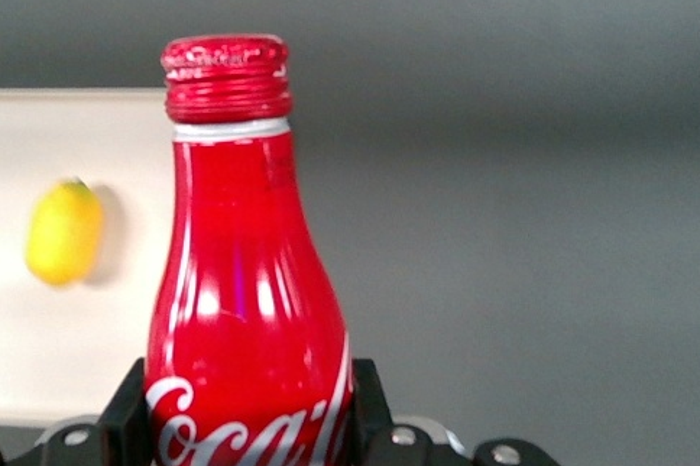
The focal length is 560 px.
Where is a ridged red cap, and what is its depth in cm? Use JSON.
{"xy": [226, 78], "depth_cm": 11.2}
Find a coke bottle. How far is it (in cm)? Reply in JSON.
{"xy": [243, 348], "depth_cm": 11.4}
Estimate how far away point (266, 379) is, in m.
0.114
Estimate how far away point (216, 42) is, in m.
0.113
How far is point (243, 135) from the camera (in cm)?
11.4
